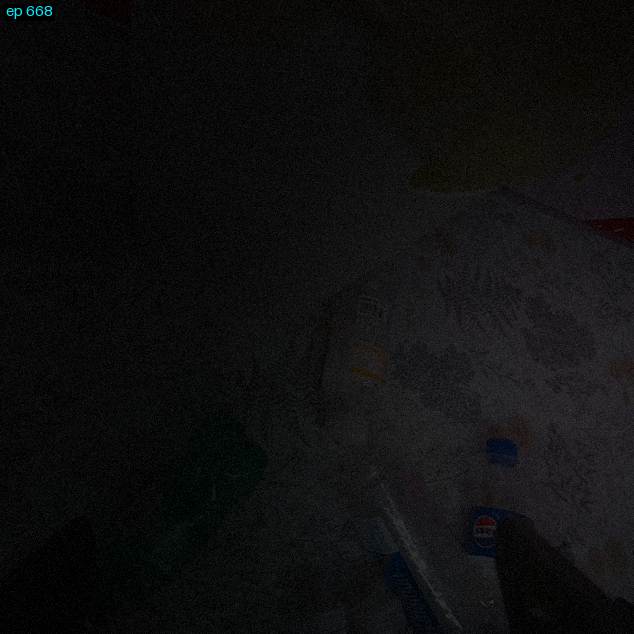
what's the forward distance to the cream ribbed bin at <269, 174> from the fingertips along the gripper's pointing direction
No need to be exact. 0.14 meters
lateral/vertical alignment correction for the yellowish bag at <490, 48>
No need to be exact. 0.05 meters right, 0.10 meters up
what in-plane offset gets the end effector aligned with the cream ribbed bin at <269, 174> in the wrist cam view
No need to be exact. 0.01 meters left, 0.05 meters up
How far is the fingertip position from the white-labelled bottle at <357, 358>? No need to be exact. 0.29 meters
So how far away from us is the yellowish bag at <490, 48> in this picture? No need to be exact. 0.11 meters
